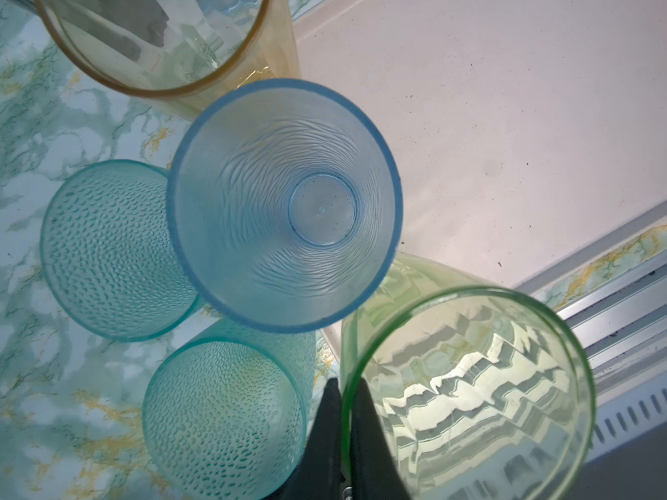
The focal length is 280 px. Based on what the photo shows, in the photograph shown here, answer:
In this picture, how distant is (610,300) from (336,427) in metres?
0.291

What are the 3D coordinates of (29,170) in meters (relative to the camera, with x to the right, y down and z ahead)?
(-0.269, -0.067, 0.252)

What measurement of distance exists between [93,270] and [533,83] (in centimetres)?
32.3

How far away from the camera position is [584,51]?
212mm

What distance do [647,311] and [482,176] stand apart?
183mm

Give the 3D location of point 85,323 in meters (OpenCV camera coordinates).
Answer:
(-0.118, 0.032, 0.138)

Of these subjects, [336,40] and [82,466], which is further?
[82,466]

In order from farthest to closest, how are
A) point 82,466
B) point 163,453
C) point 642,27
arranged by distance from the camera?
point 82,466, point 642,27, point 163,453

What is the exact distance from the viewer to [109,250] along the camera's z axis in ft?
0.483

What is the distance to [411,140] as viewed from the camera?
228 millimetres

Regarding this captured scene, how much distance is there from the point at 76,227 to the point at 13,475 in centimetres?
31.0

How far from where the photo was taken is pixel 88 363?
26.9cm

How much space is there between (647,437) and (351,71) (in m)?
0.394

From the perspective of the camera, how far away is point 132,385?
26.9 cm

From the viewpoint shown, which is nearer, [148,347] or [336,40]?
[336,40]

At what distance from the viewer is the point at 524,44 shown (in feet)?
0.700

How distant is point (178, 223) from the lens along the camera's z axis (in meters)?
0.098

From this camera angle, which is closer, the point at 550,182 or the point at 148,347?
the point at 550,182

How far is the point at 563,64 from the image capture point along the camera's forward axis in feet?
0.702

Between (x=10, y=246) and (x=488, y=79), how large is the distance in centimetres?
44.2

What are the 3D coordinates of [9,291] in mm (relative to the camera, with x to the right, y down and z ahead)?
(-300, 35, 270)

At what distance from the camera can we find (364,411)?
0.075 m

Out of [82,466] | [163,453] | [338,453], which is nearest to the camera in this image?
[338,453]
